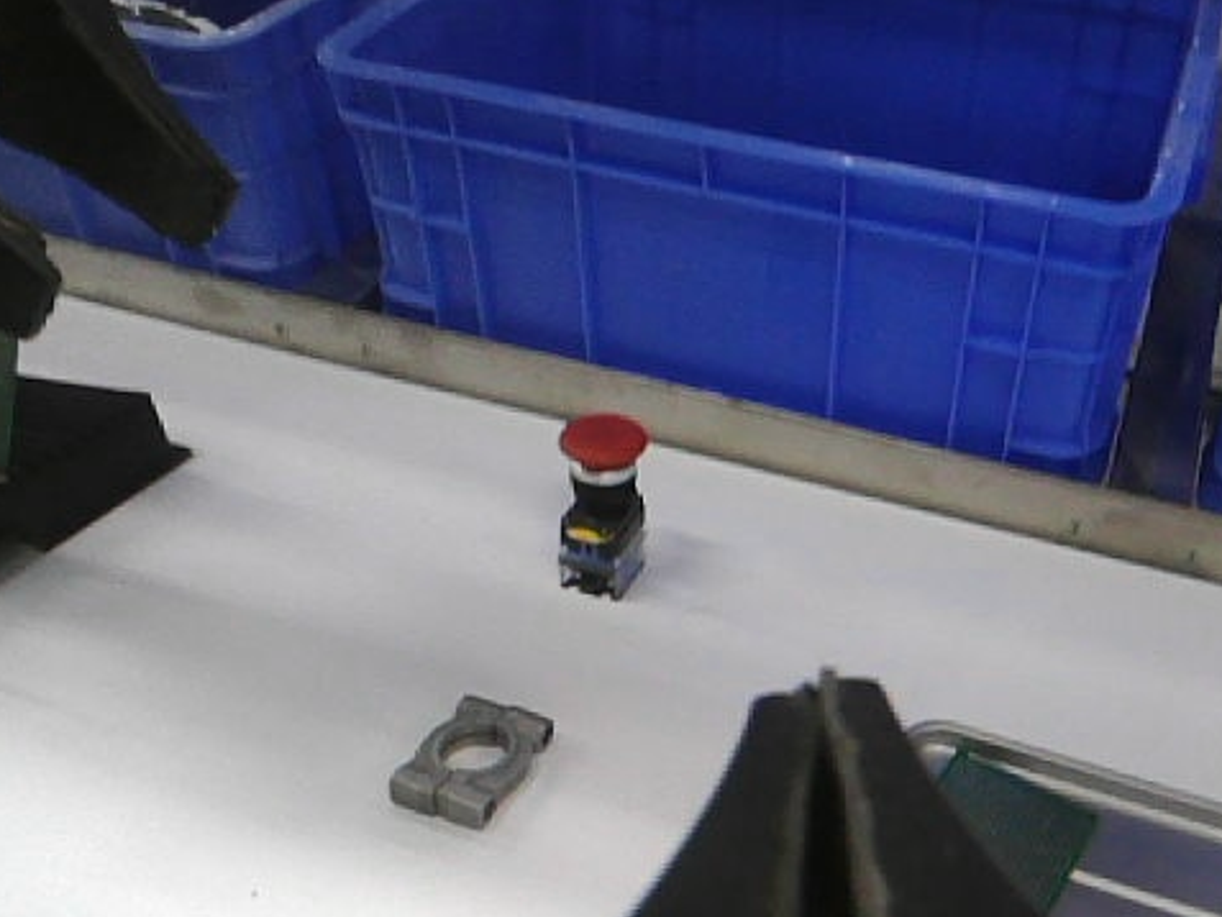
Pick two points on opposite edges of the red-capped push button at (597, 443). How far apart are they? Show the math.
Physical size ≈ 3.8 cm
Endpoints: (559, 443), (649, 443)
Size in the image = 649 - 559 = 90 px
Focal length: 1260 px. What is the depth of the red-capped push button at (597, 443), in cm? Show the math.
Depth = focal length × physical size / size in the image = 1260 × 3.8 / 90 = 53.2 cm
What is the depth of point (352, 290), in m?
0.731
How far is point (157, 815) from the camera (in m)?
0.450
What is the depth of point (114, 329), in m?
0.746
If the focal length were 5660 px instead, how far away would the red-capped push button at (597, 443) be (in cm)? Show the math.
Depth = focal length × physical size / size in the image = 5660 × 3.8 / 90 = 239.0 cm
